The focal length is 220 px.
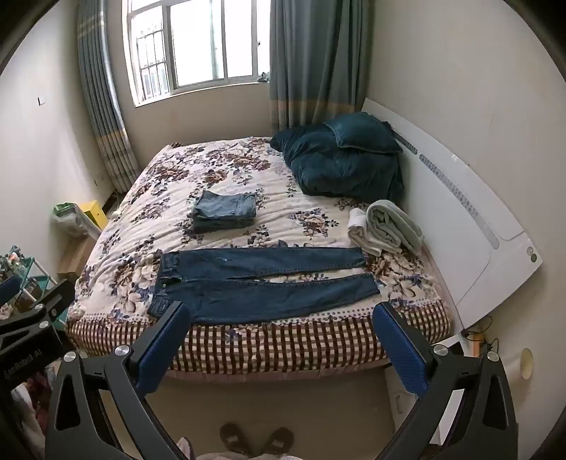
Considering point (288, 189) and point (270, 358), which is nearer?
point (270, 358)

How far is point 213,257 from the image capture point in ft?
2.89

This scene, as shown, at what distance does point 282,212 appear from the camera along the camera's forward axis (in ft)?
3.60

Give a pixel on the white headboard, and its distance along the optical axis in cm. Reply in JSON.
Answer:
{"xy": [460, 212], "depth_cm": 74.9}

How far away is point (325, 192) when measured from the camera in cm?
118.5

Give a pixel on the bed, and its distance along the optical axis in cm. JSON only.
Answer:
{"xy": [198, 177], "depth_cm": 132.2}

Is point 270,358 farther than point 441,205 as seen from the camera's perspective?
No

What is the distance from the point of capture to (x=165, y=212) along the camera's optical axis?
108.9 centimetres

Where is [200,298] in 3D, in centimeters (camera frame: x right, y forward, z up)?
(-31.0, 74.3, -21.6)

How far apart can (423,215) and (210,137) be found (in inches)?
76.10

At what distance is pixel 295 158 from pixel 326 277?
0.79 meters

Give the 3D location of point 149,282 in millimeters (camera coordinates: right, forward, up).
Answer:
(-575, 787, -180)

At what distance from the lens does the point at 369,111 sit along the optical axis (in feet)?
4.93

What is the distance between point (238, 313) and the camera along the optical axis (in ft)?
2.34

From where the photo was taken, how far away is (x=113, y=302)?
699mm

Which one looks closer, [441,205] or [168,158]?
[441,205]

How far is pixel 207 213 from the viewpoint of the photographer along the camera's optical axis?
94.7cm

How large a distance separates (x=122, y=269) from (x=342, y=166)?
1.24 metres

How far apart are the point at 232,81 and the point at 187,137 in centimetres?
70.3
